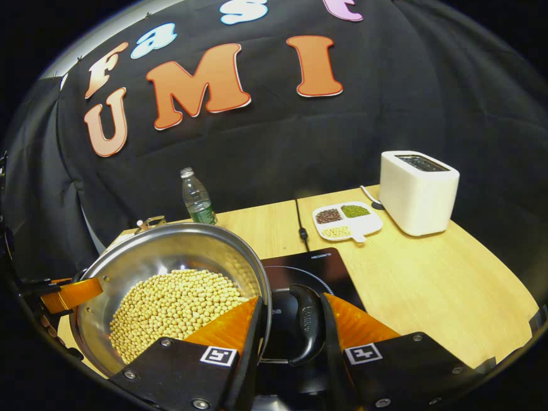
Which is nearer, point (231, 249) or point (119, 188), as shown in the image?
point (231, 249)

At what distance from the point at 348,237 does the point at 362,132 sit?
1.491ft

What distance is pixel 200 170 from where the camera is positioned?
70.1 cm

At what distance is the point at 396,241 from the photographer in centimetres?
35.9

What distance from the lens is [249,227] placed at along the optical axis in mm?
568

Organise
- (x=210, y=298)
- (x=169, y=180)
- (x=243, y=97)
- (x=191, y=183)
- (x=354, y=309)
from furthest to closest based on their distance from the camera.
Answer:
(x=169, y=180) → (x=243, y=97) → (x=191, y=183) → (x=210, y=298) → (x=354, y=309)

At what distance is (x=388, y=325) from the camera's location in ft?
0.654

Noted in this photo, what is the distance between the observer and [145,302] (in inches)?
7.24

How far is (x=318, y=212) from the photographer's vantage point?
535 mm

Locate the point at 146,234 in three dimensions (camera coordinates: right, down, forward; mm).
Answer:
(-182, 45, 243)

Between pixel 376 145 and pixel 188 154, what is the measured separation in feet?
2.243

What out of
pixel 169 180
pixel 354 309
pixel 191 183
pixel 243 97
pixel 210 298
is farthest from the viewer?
pixel 169 180

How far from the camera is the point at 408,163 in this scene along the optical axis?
34.1 centimetres

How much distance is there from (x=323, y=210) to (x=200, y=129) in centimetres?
51.2

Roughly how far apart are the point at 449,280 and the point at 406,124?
0.647m

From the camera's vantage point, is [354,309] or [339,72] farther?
[339,72]

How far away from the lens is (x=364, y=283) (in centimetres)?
29.0

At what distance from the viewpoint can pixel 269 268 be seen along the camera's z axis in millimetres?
331

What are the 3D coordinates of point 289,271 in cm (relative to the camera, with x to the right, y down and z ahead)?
(2.4, 12.1, 31.3)

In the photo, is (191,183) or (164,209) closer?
(191,183)

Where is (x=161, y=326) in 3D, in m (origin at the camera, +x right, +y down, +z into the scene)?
(-0.127, 0.148, 0.156)

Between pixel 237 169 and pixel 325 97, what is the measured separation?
0.419 metres

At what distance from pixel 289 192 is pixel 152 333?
66.0cm
